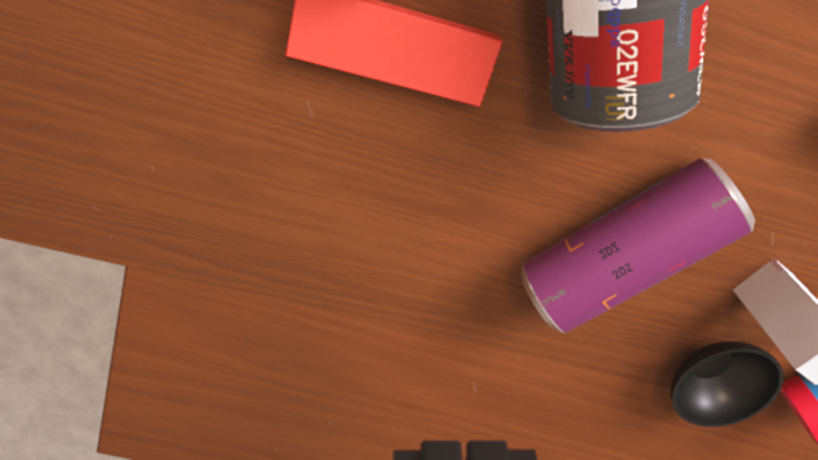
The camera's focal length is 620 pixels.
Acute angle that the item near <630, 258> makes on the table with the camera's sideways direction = 37°
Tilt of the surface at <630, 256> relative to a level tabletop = 30°
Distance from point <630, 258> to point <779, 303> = 12.4 cm
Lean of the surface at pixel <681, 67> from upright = 64°
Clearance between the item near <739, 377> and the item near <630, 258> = 8.9 cm
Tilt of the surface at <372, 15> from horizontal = 0°
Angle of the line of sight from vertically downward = 31°
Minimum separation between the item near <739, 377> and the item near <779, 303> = 1.9 cm
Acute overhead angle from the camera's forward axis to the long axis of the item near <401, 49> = 72°
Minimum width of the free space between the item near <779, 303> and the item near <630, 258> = 6.4 cm
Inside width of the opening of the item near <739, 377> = 7.4 cm
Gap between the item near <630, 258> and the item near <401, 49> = 10.5 cm
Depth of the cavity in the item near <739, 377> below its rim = 2.7 cm
